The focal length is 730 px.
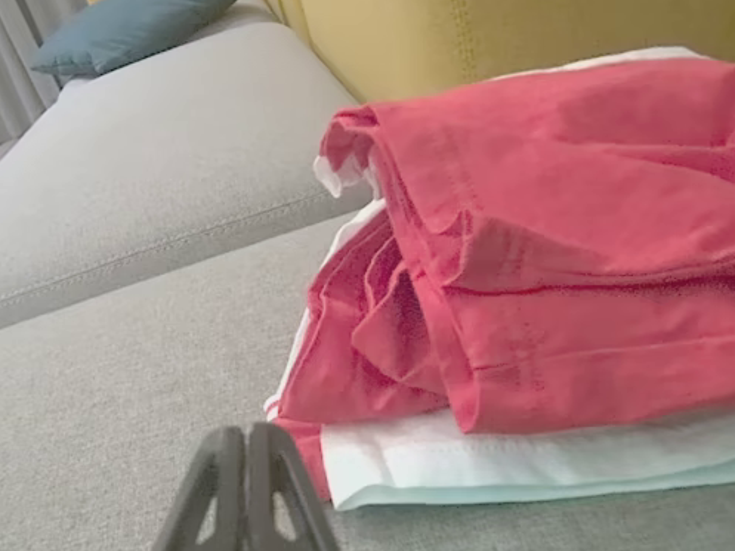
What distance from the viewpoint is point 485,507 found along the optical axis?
0.207m

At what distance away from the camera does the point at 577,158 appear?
0.716ft

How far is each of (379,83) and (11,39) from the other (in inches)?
130.63

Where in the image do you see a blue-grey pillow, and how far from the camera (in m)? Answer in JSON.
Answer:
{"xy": [148, 14], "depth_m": 1.637}

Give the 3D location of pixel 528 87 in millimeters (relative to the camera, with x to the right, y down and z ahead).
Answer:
(52, -62, 270)

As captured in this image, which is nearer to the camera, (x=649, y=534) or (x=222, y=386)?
(x=649, y=534)

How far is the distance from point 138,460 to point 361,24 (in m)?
0.647

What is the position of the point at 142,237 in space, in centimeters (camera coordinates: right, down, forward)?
(-19.6, -3.5, 62.9)

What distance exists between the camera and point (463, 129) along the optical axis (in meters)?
0.226

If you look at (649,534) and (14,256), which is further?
(14,256)

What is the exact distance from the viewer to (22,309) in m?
0.619

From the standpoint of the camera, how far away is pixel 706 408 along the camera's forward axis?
209 mm

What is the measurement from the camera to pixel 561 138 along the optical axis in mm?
246

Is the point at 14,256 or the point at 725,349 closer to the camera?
the point at 725,349

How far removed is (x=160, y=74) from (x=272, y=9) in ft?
2.682

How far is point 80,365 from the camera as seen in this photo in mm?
341

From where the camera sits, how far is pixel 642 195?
0.210 metres

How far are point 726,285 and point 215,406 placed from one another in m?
0.173
